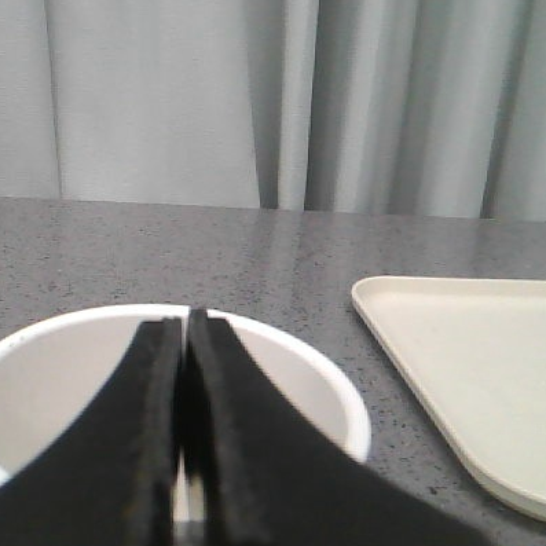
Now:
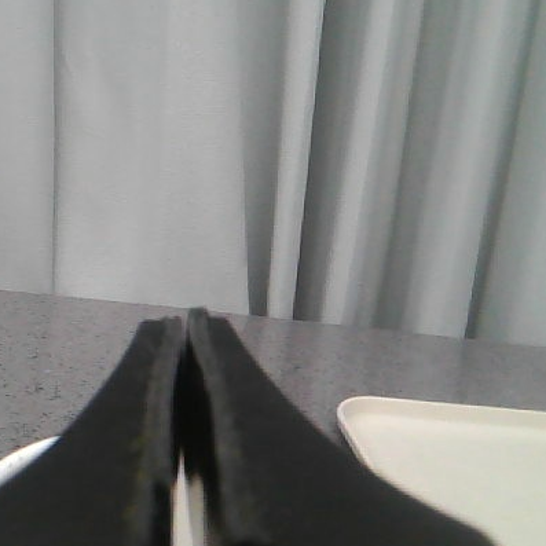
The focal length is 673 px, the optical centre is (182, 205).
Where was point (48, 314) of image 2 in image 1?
[57, 217]
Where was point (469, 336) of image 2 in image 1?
[485, 214]
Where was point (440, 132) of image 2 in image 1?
[454, 4]
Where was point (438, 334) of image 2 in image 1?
[452, 216]
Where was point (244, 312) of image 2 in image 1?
[254, 206]
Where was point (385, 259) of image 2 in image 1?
[398, 143]
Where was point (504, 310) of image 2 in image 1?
[520, 187]
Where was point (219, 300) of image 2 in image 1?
[229, 196]
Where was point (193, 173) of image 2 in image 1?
[195, 65]
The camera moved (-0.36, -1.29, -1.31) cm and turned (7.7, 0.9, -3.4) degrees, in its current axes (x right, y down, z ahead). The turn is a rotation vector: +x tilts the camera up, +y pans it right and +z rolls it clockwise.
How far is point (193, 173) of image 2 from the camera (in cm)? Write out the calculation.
In image 1: (195, 65)
Lens distortion: small
With the camera's turn undone = (195, 65) rotated by (-7.7, -0.9, 3.4) degrees = (190, 158)
Disparity in y = 158 - 173 = -15 px
Pixels from centre = 158 - 205 = -47 px
Depth = (focal length * move down - pixels from centre * move ahead) / disparity = (673 * (-1.29) - (-47) * (-1.31)) / (-15) = (-868.17 - 61.57) / (-15) = -929.74 / (-15) = 62.0 cm
